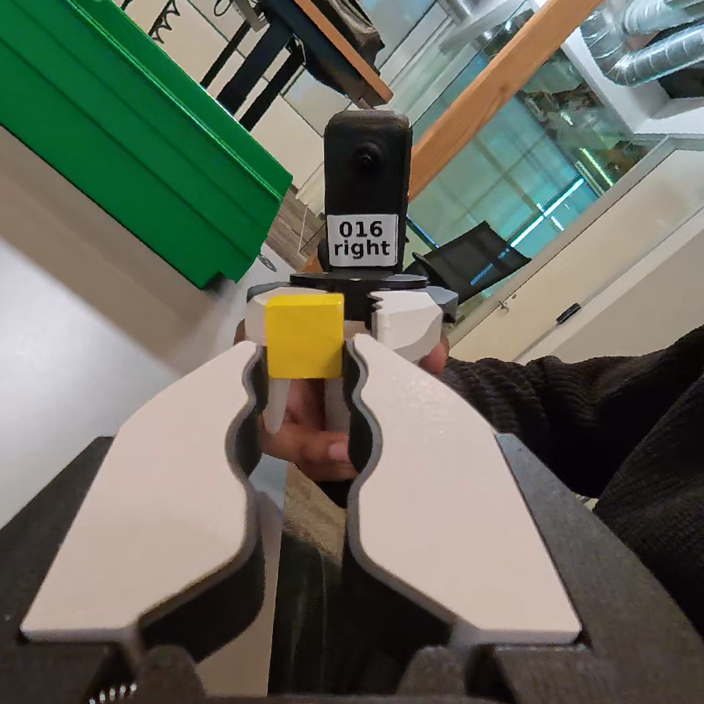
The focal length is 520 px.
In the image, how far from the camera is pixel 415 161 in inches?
115.19

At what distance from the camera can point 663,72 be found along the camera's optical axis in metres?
3.569

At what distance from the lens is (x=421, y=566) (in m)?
0.070

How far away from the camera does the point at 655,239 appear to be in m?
3.275

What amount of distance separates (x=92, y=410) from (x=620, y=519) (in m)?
0.298

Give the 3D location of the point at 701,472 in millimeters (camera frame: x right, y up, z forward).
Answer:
(194, -70, 311)

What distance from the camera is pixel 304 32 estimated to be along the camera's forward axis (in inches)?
63.78

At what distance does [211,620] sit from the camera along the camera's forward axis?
6.6cm

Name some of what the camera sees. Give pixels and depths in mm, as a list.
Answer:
- small yellow cube (304, 334): 134 mm
- green bin (91, 112): 372 mm

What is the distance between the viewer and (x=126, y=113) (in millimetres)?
373

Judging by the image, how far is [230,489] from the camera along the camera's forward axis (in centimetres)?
8.0

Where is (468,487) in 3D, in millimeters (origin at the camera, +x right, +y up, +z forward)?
(17, -22, 83)
